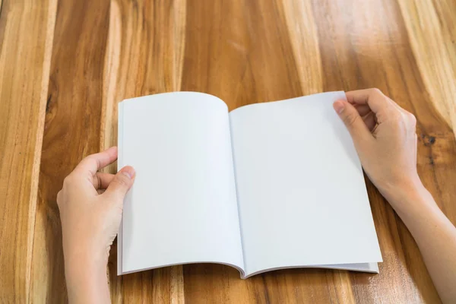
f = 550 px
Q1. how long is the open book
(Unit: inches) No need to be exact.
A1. 11

